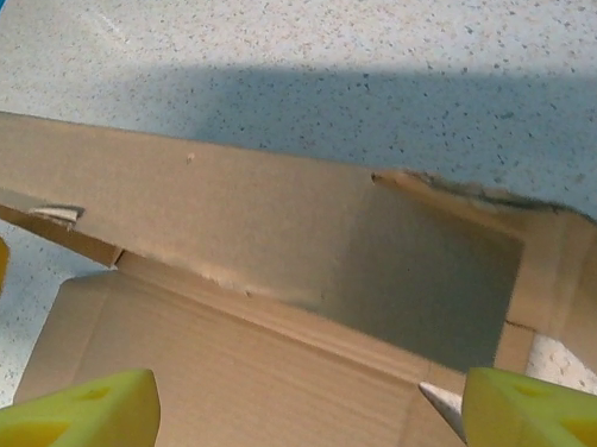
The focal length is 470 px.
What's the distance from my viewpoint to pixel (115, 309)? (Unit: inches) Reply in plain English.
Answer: In camera coordinates, pixel (115, 309) has a depth of 15.2 inches.
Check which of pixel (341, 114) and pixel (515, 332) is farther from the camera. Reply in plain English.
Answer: As for pixel (341, 114) and pixel (515, 332), the farther away is pixel (341, 114).
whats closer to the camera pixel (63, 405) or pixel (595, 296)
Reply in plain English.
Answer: Checking pixel (63, 405) against pixel (595, 296), the one with less depth is pixel (63, 405).
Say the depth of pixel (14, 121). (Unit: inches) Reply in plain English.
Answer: Pixel (14, 121) appears at a camera distance of 9.8 inches.
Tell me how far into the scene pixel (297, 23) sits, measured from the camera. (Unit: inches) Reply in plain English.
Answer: In this image, the depth of pixel (297, 23) is roughly 15.7 inches.
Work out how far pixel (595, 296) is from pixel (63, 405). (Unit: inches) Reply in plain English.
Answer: From pixel (595, 296) to pixel (63, 405) it is 6.3 inches.
